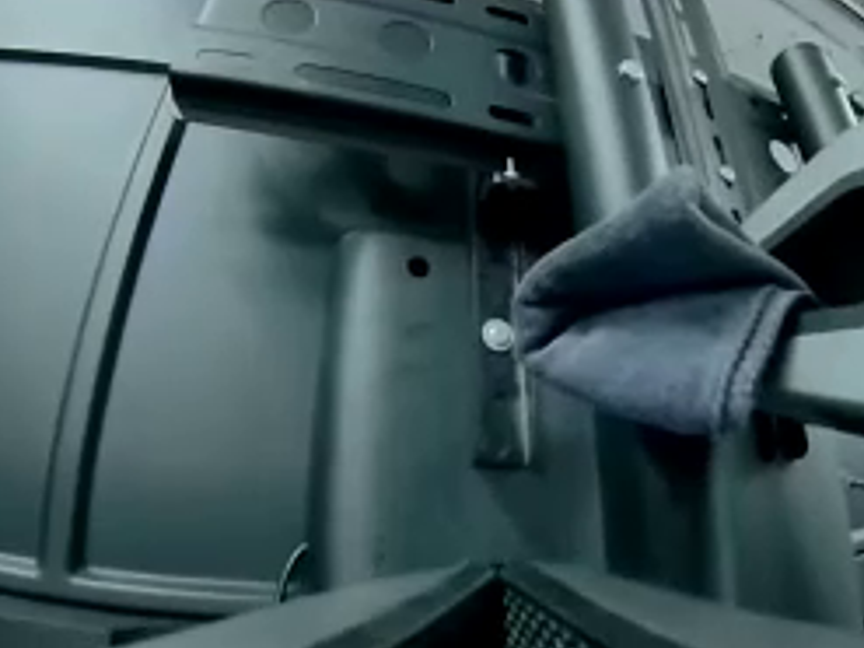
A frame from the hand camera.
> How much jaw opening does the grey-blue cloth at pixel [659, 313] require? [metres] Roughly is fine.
The grey-blue cloth at pixel [659, 313]: about 0.06 metres.
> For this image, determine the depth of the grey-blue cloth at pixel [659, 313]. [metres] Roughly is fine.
That's 0.14 metres.
